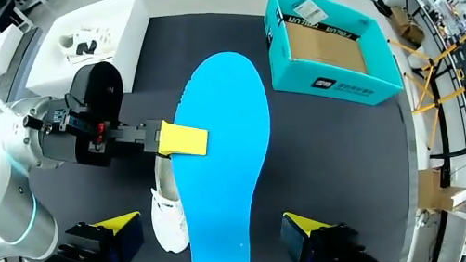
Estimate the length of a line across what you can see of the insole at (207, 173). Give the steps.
True size: about 7.3 cm
Endpoints: (174, 171), (257, 177)
Size in pixels = sqrt((257 - 174)^2 + (177 - 171)^2) = 83 px
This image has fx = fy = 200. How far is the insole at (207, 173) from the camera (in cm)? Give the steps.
Depth = focal length * true size / size in pixels = 200 * 7.3 / 83 = 17.6 cm
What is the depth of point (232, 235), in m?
0.17
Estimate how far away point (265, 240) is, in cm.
44.3
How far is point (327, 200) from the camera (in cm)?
45.5
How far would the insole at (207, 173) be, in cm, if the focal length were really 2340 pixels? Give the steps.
Depth = focal length * true size / size in pixels = 2340 * 7.3 / 83 = 205.8 cm
